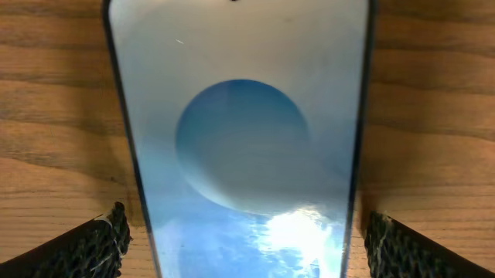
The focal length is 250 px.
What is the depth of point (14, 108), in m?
0.086
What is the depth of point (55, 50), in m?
0.080
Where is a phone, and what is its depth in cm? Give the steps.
Pixel: (241, 70)
Endpoints: (129, 139), (360, 139)
Size in pixels = 360 - 129 = 231 px
Real size ≈ 8.1 cm
Distance = focal length × real size / size in pixels = 250 × 8.1 / 231 = 8.8 cm
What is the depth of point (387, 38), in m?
0.077
